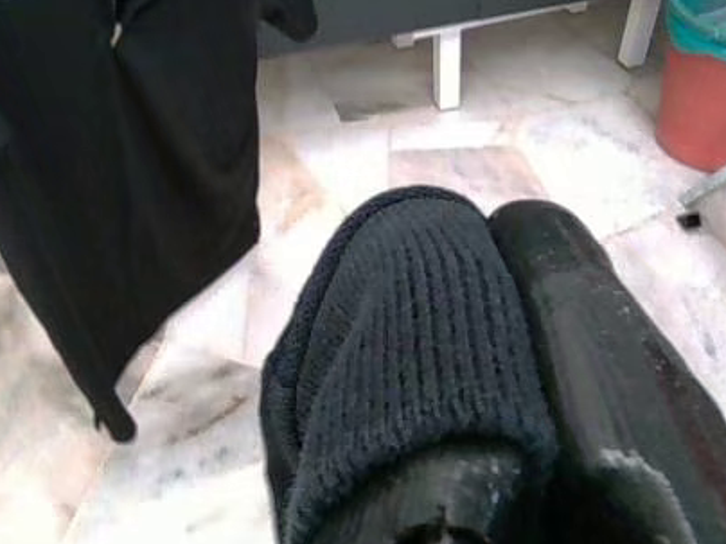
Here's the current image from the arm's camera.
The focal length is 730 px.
| camera-to-point at [94, 284] distance | 726 millimetres |
| far object the point at [504, 96] vs the point at [514, 298] | the point at [504, 96] |
| nearest pick (the point at [11, 460], the point at [703, 187]) | the point at [11, 460] |
| est. distance the point at [504, 96] to the point at [11, 460] | 988 millimetres |
